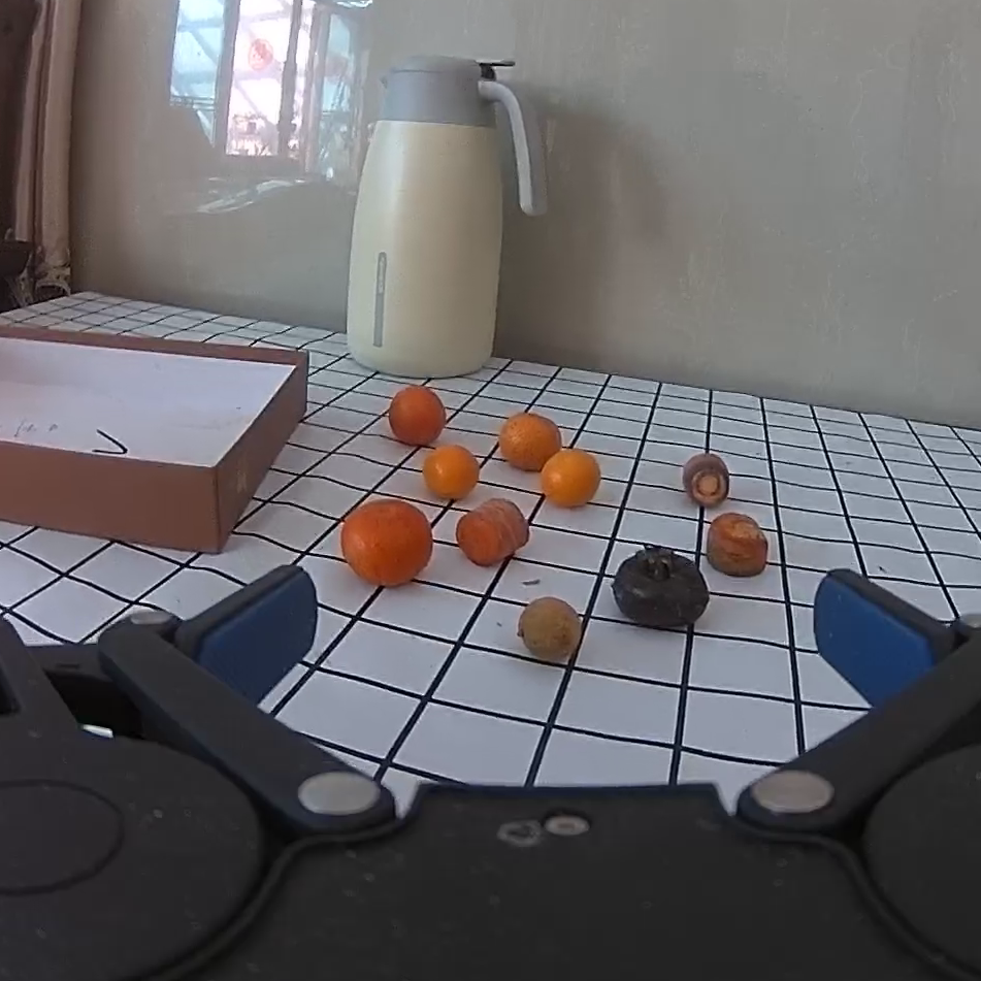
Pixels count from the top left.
If y increases upward from the bottom of the image, is the y of the jug minus the y of the large orange at (383, 536) negative or positive?
(A) positive
(B) negative
Answer: A
Judging sizes from this photo as if everything were the same distance away, would you overestimate or underestimate the size of the large orange at (383, 536) relative to the jug?
(A) overestimate
(B) underestimate
Answer: A
If pixel size alone were used to judge real size, would that method underestimate or overestimate the jug relative to the large orange at (383, 536)?
(A) overestimate
(B) underestimate
Answer: B
If the picture were flipped upside down, would the large orange at (383, 536) be above the jug?
(A) yes
(B) no
Answer: A
